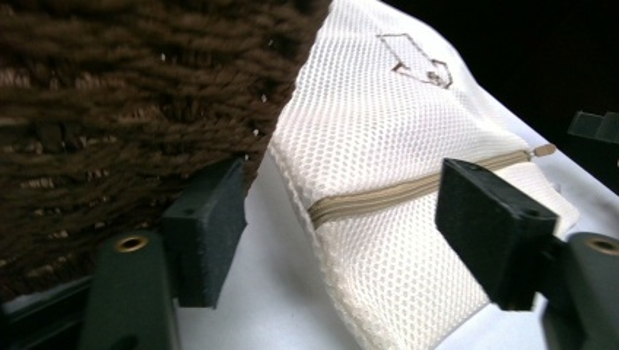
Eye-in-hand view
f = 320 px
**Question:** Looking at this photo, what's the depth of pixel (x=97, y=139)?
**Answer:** Depth: 7.0 centimetres.

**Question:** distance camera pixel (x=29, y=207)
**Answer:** Looks like 7.3 centimetres.

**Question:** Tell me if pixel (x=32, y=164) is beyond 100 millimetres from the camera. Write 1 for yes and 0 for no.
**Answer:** 0

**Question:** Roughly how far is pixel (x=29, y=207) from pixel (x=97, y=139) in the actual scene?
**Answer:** It comes to 2.4 centimetres.

